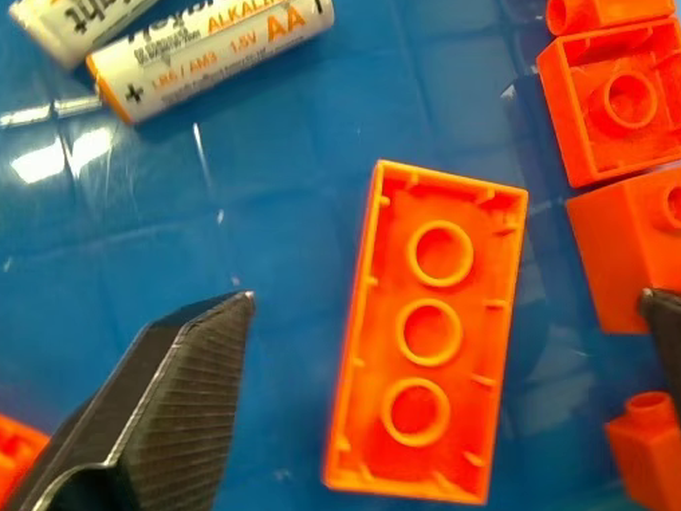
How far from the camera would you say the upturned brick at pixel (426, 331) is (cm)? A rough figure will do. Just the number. 11
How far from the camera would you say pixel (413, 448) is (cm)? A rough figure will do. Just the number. 11
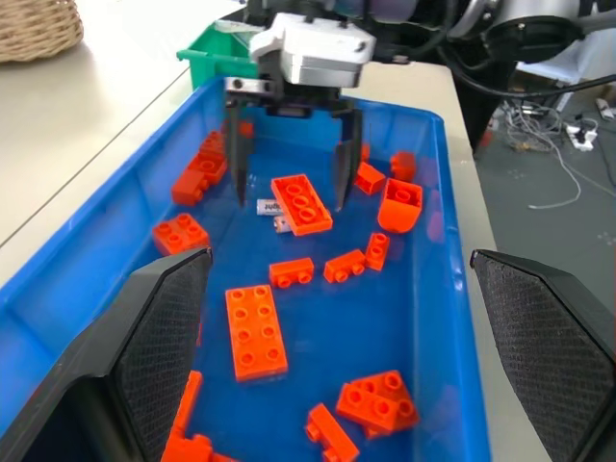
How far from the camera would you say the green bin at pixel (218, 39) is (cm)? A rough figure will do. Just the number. 46
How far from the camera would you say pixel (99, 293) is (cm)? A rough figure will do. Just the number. 24
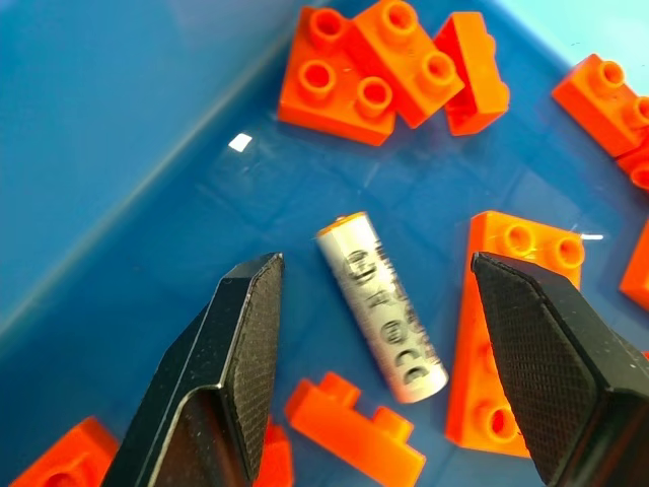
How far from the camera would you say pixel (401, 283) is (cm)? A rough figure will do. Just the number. 12
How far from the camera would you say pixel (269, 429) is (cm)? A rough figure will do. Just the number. 10
